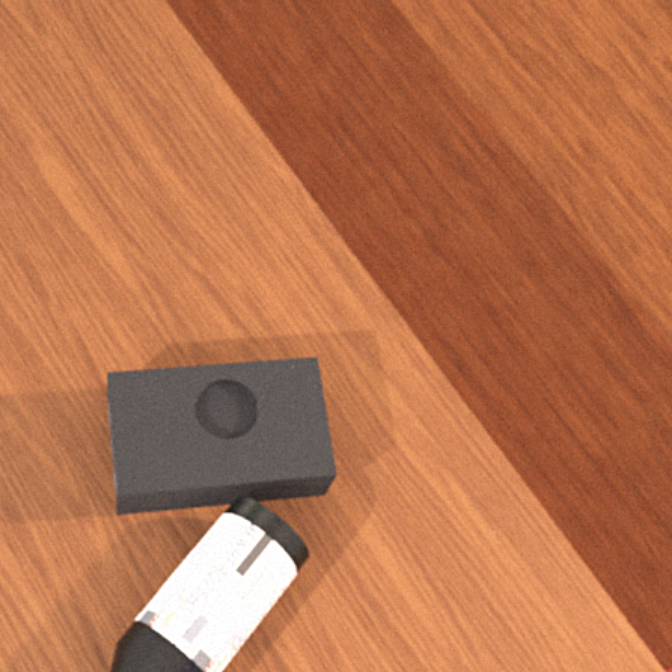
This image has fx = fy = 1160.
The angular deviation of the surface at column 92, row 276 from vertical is 90 degrees.
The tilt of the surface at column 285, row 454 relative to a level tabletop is 0 degrees.
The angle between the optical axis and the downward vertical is 27 degrees.
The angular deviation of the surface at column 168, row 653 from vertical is 90 degrees.
